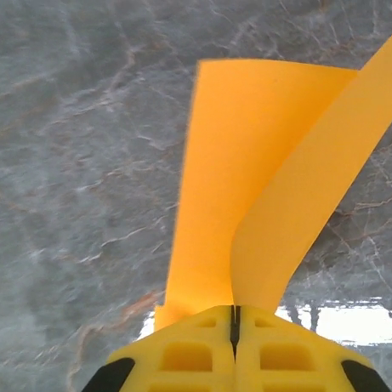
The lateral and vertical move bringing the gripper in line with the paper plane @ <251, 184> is 5 mm right and 20 mm up.
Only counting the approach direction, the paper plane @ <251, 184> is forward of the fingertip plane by 51 mm.
